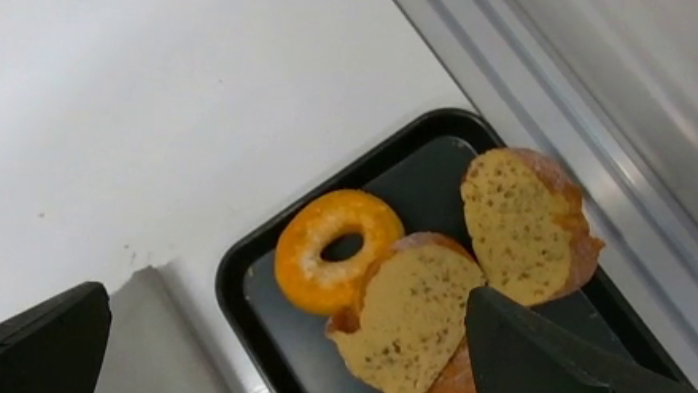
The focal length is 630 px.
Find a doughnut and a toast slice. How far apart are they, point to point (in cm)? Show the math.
Doughnut: pixel (337, 249), depth ≈ 47.5 cm
Toast slice: pixel (414, 317), depth ≈ 42.3 cm
Offset in the image plane ≈ 6.6 cm
Depth offset = 47.5 - 42.3 = 5.2 cm
Total distance = sqrt(offset in the image plane^2 + depth offset^2) = sqrt(6.6^2 + 5.2^2) = 8.4 cm
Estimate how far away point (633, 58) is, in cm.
47.4
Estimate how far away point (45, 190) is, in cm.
53.9
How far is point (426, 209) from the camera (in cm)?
47.5
